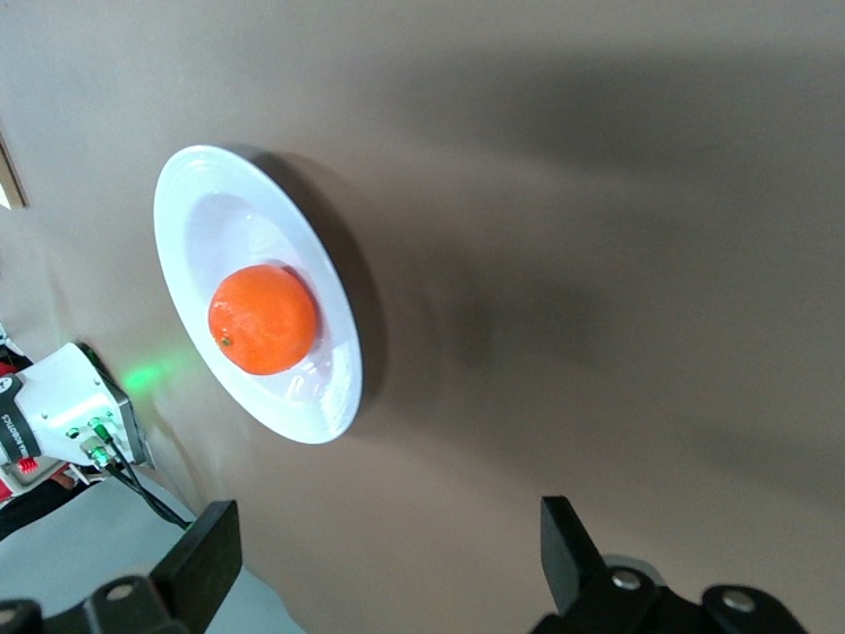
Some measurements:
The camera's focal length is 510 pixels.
To centre the plate located at (x=225, y=218) in the next shot, should the wrist yaw left or right?
left
If I push the orange located at (x=262, y=313) from its left side, will it move toward the centre or away from the centre of the photo?
toward the centre
